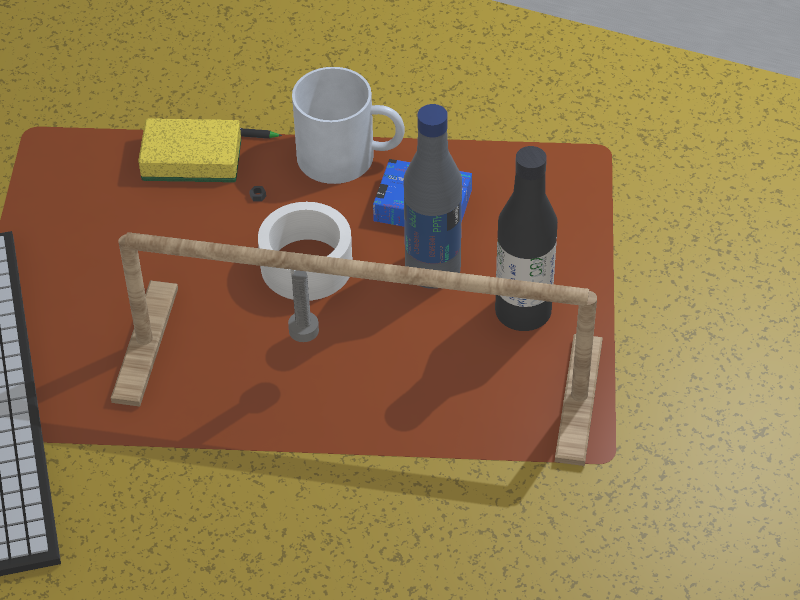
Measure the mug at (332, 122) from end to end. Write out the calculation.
Physical size ≈ 12.2 cm
Endpoints: (295, 84), (370, 163)
Size in the image = sqrt((370 - 295)^2 + (163 - 84)^2) = 109 px
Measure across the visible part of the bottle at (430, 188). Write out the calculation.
Physical size ≈ 5.8 cm
Endpoints: (404, 188), (461, 188)
Size in the image = 461 - 404 = 57 px
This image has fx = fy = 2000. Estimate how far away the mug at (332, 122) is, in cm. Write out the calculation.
Depth = focal length * physical size / size in the image = 2000 * 12.2 / 109 = 223.9 cm
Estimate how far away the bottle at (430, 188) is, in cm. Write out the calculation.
Depth = focal length * physical size / size in the image = 2000 * 5.8 / 57 = 203.5 cm
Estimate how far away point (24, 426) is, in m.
2.005
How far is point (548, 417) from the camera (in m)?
2.024
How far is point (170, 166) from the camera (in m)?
2.224
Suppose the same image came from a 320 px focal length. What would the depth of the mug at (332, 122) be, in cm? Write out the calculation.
Depth = focal length * physical size / size in the image = 320 * 12.2 / 109 = 35.8 cm
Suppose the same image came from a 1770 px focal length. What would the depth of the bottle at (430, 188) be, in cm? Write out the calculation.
Depth = focal length * physical size / size in the image = 1770 * 5.8 / 57 = 180.1 cm
